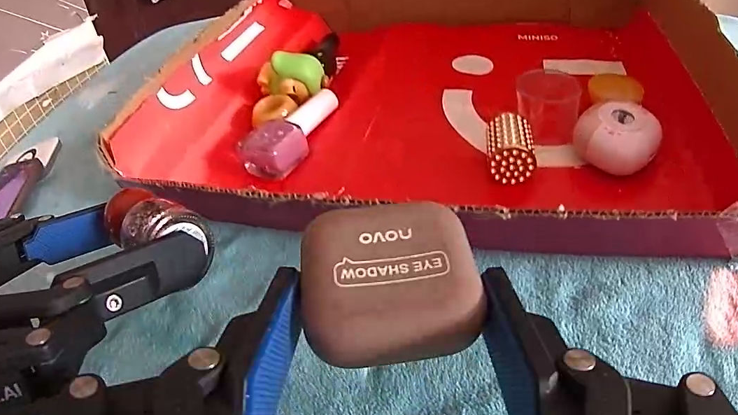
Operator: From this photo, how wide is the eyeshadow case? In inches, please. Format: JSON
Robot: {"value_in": 1.8}
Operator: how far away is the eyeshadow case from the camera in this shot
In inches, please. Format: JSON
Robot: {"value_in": 4.0}
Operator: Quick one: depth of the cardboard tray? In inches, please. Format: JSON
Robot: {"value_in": 6.2}
